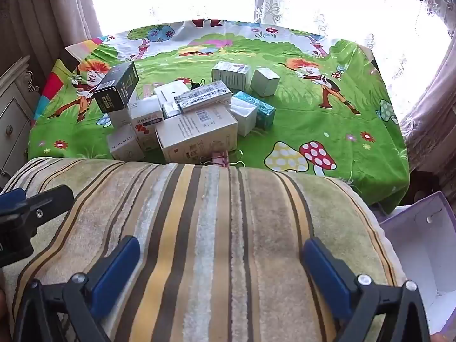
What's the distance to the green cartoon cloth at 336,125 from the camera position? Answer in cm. ~31.2 cm
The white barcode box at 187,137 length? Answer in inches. ~3.8 in
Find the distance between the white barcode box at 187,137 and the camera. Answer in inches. ~8.7 in
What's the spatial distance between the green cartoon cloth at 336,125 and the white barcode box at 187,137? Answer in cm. ~27.5 cm
